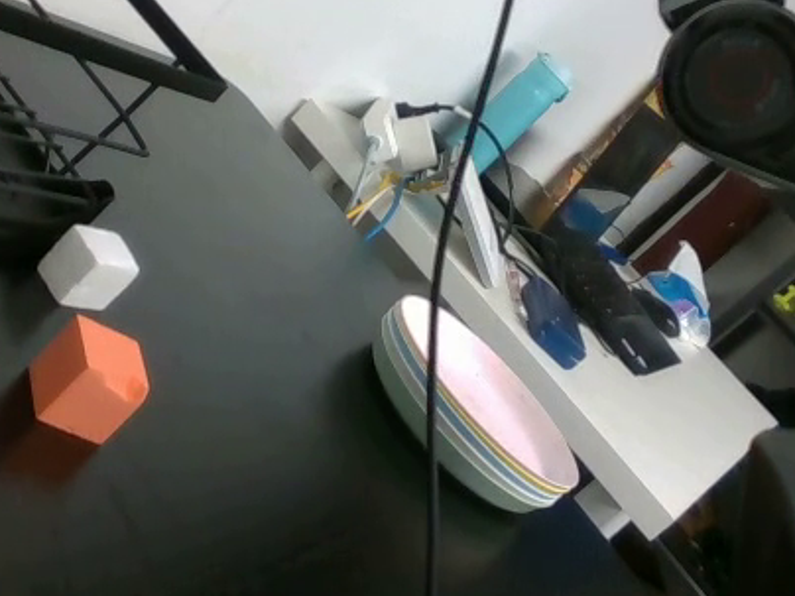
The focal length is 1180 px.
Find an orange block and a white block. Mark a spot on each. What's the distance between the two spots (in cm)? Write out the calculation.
Orange block: pixel (89, 380), depth: about 52.0 cm
White block: pixel (89, 266), depth: about 61.3 cm
Difference in the image plane: about 5.1 cm
Depth difference = 61.3 - 52.0 = 9.3 cm
Total distance = sqrt(difference in the image plane^2 + depth difference^2) = sqrt(5.1^2 + 9.3^2) = 10.6 cm
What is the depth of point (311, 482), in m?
0.677
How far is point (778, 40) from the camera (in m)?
0.463
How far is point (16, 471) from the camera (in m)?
0.493
